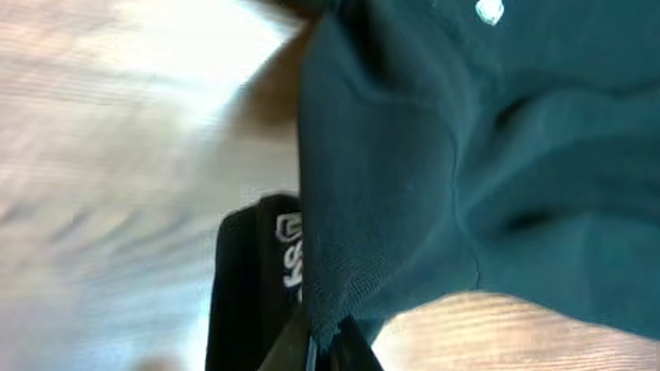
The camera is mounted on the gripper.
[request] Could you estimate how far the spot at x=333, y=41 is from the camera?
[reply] roughly 10.4 in
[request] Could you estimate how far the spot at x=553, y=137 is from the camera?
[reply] roughly 13.4 in
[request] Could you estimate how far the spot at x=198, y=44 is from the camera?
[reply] roughly 10.8 in
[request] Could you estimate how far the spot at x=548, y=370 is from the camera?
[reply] roughly 15.3 in
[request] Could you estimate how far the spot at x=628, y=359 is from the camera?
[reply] roughly 16.5 in
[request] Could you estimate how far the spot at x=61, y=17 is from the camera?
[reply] roughly 9.8 in
